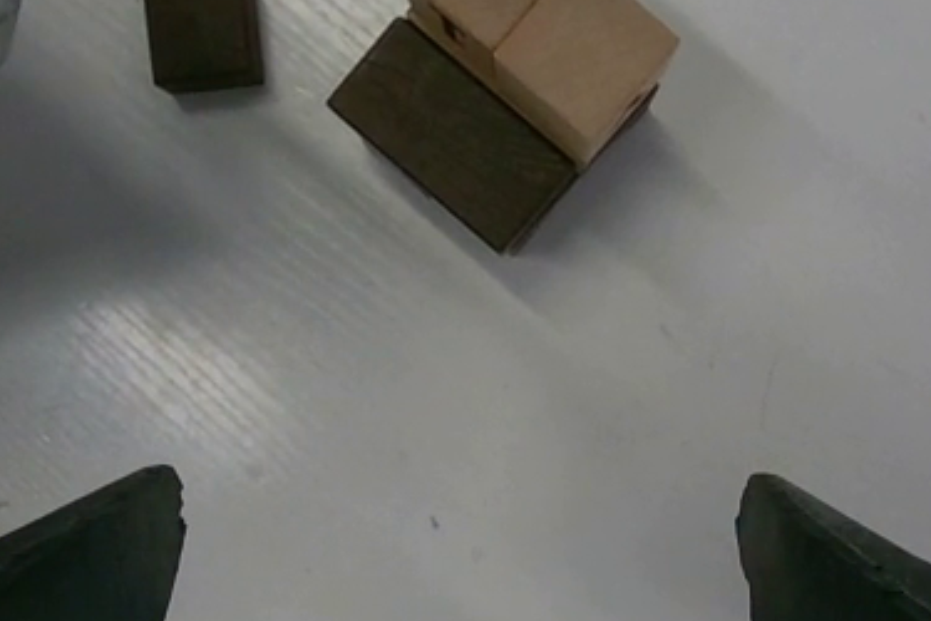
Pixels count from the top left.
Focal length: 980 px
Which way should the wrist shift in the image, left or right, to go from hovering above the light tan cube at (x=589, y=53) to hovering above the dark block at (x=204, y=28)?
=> left
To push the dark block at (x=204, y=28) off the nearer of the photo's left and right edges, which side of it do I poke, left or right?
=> right
